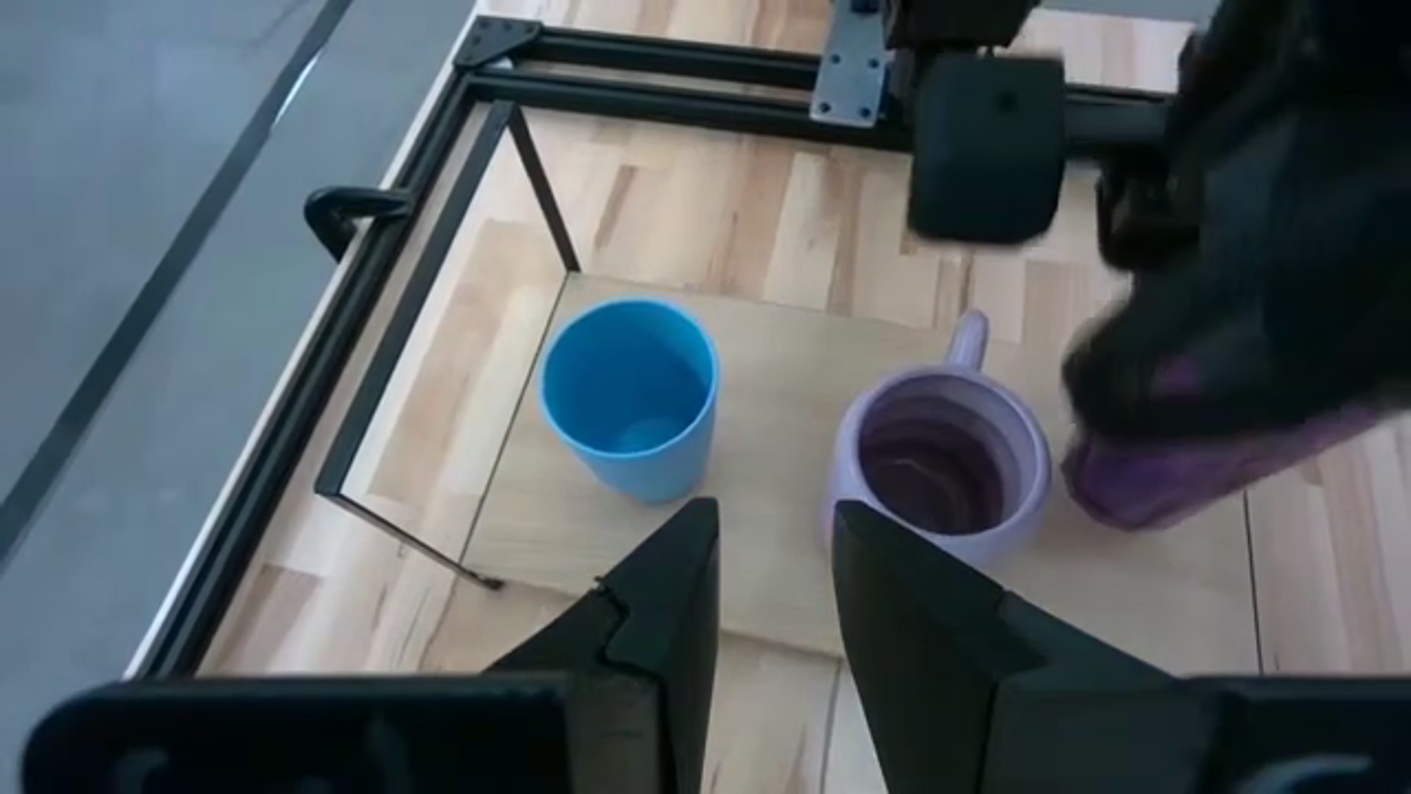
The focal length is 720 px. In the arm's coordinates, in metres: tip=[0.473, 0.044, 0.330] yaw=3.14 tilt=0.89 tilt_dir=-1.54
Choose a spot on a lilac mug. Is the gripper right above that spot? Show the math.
Lilac mug: pixel (938, 448)
Where the gripper would land: (756, 743)
Offset right in the image ≈ 0.091 m
Offset up in the image ≈ 0.119 m
Image right, in the arm's axes = (cos(yaw), sin(yaw)) = (cos(3.14), sin(3.14)) = (-1.000, 0.002)
Image up, in the arm's axes = (-sin(yaw), cos(yaw)) = (-0.002, -1.000)
Move = offset right × image right + offset up × image up = 0.091 × (-1.000, 0.002) + 0.119 × (-0.002, -1.000) = (-0.091, -0.119) m
Goal = tip + move = (0.473, 0.044) + (-0.091, -0.119) = (0.382, -0.075) m
Distance to move = √((-0.091)² + (-0.119)²) = 0.150 m
Lined up (within 0.02 m)? 0.150 ≥ 0.02, so no
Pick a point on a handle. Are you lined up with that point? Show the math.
Handle: pixel (973, 329)
Where the gripper would land: (756, 743)
Offset right in the image ≈ 0.104 m
Offset up in the image ≈ 0.157 m
Image right, in the arm's axes = (cos(yaw), sin(yaw)) = (cos(3.14), sin(3.14)) = (-1.000, 0.002)
Image up, in the arm's axes = (-sin(yaw), cos(yaw)) = (-0.002, -1.000)
Move = offset right × image right + offset up × image up = 0.104 × (-1.000, 0.002) + 0.157 × (-0.002, -1.000) = (-0.104, -0.157) m
Goal = tip + move = (0.473, 0.044) + (-0.104, -0.157) = (0.369, -0.113) m
Distance to move = √((-0.104)² + (-0.157)²) = 0.188 m
Lined up (within 0.02 m)? 0.188 ≥ 0.02, so no
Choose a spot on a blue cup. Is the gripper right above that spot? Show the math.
Blue cup: pixel (629, 384)
Where the gripper would land: (756, 743)
Offset right in the image ≈ -0.063 m
Offset up in the image ≈ 0.165 m
Image right, in the arm's axes = (cos(yaw), sin(yaw)) = (cos(3.14), sin(3.14)) = (-1.000, 0.002)
Image up, in the arm's axes = (-sin(yaw), cos(yaw)) = (-0.002, -1.000)
Move = offset right × image right + offset up × image up = -0.063 × (-1.000, 0.002) + 0.165 × (-0.002, -1.000) = (0.063, -0.165) m
Goal = tip + move = (0.473, 0.044) + (0.063, -0.165) = (0.536, -0.121) m
Distance to move = √(0.063² + (-0.165)²) = 0.177 m
Lined up (within 0.02 m)? 0.177 ≥ 0.02, so no
